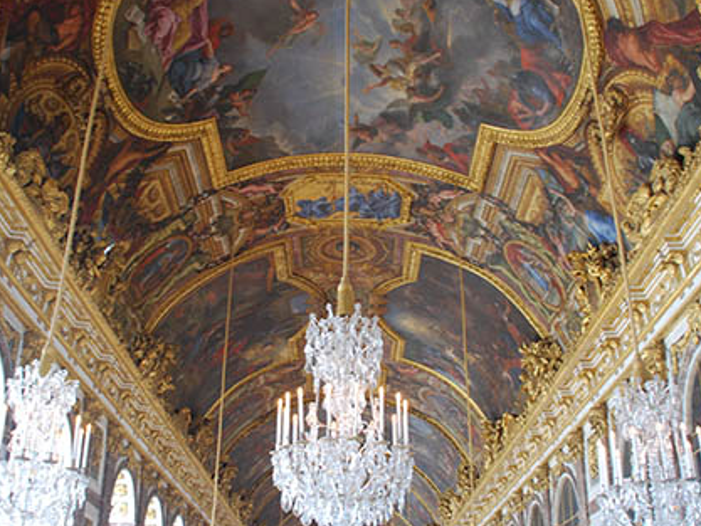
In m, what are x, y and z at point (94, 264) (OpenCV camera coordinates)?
(-3.78, 0.03, 11.91)

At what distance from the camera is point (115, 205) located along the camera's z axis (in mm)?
12431

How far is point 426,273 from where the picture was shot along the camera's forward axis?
58.6 feet

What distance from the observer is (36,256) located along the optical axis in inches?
397

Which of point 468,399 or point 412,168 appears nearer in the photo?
point 412,168

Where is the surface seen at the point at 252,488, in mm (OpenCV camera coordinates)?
(-3880, 8963, 31980)

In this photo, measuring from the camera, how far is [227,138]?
13.1m

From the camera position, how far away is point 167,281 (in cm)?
1554

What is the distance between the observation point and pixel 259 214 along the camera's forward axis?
15.6m

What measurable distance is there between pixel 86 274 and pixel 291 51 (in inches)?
174

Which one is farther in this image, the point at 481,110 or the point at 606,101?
the point at 481,110

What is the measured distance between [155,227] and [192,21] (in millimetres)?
4306

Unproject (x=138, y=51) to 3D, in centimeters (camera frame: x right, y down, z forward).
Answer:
(-277, -277, 1054)

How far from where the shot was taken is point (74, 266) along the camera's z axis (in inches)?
446

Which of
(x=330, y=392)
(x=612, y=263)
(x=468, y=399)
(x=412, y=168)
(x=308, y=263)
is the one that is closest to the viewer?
(x=330, y=392)

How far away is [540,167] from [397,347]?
33.4 feet

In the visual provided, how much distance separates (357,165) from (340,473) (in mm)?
8811

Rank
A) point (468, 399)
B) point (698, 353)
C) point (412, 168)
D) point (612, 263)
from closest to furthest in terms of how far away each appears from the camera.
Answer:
1. point (698, 353)
2. point (612, 263)
3. point (412, 168)
4. point (468, 399)

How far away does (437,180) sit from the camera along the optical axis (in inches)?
572

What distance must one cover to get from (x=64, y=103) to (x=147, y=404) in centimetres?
719

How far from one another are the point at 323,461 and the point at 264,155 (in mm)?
8240

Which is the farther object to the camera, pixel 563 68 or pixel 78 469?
pixel 563 68

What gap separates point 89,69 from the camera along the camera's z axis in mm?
10158
